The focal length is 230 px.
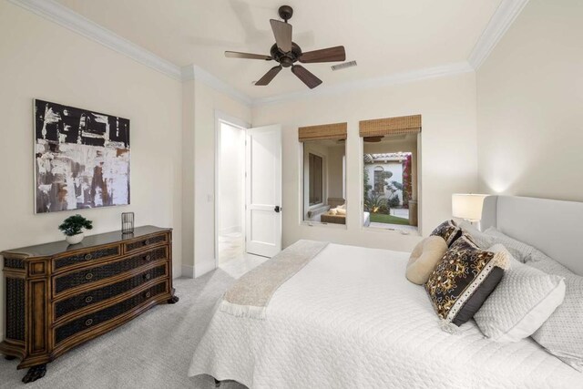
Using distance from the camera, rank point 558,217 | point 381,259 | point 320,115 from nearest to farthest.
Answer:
point 558,217 → point 381,259 → point 320,115

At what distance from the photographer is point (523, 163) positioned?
1.94 meters

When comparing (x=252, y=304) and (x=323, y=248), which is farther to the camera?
(x=323, y=248)

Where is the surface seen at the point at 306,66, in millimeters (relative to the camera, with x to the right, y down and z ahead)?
(205, -1751, 3162)

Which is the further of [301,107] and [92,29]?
[301,107]

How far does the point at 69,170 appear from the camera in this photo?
219 cm

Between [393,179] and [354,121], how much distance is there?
1.16 m

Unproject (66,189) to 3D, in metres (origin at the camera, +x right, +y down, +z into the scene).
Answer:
(-2.10, -0.04, 2.16)

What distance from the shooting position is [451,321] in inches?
45.0

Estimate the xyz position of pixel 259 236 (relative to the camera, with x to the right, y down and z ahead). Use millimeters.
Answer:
(-593, 768, 4254)

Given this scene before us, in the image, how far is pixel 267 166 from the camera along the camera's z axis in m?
4.16

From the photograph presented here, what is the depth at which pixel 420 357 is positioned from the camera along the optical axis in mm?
1009

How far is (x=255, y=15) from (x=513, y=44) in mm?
2376

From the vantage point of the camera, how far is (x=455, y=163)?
3.16 meters

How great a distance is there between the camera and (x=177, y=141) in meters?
3.29

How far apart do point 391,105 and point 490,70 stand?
115cm

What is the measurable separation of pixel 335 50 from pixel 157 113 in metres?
2.35

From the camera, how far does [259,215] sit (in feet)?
14.0

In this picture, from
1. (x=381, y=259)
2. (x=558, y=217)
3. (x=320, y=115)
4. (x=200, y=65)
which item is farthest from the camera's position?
(x=320, y=115)

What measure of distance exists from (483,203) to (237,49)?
10.5 ft

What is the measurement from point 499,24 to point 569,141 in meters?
1.55

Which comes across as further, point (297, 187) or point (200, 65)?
point (297, 187)

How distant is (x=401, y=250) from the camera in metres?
3.46
